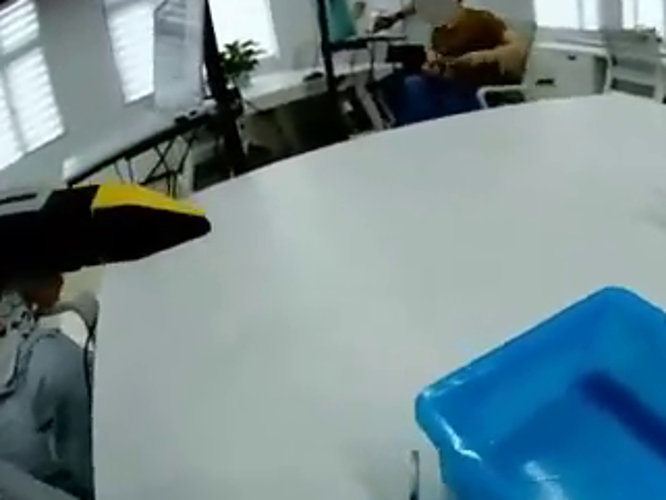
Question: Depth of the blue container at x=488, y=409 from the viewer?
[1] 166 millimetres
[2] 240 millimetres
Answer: 1

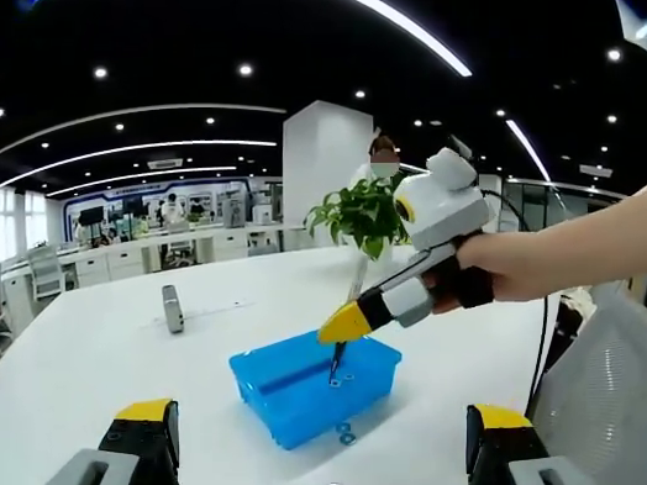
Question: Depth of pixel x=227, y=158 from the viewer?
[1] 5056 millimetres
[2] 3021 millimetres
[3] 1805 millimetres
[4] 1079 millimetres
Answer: 1

